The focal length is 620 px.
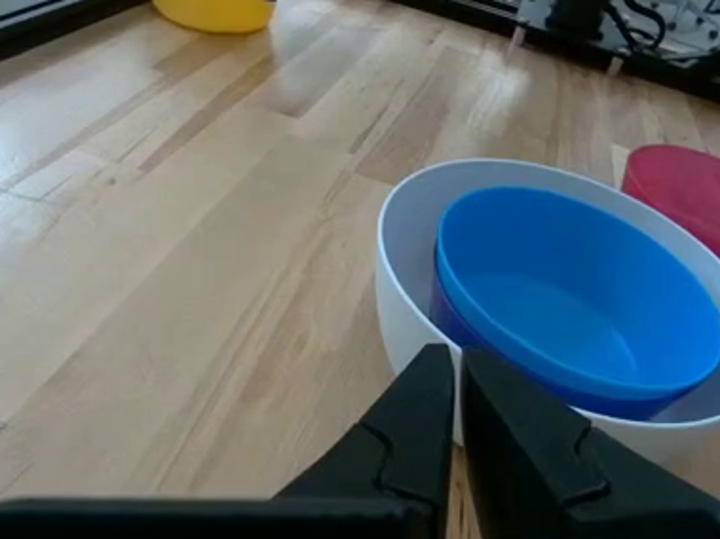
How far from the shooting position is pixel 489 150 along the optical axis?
445 millimetres

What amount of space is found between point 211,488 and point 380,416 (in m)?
0.154

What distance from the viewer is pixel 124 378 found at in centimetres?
23.7

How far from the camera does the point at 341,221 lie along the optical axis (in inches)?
13.50

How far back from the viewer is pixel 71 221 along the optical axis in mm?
302

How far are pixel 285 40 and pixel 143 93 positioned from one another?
16.8 cm

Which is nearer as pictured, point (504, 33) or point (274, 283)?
point (274, 283)

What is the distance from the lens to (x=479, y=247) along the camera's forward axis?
0.290 m

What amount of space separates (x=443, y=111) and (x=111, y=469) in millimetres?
370

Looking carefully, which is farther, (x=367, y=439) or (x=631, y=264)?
(x=631, y=264)

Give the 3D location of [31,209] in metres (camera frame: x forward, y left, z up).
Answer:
(0.303, 0.156, 0.028)

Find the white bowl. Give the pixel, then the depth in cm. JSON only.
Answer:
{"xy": [405, 300], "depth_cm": 20.6}

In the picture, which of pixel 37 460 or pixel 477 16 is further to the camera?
pixel 477 16

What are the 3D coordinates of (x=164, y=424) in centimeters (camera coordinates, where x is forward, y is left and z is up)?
(22.5, 7.0, -5.6)

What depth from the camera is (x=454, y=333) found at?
218 millimetres

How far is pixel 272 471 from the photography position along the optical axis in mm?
218

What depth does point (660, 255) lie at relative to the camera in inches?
10.72

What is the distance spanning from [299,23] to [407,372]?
55.1 cm
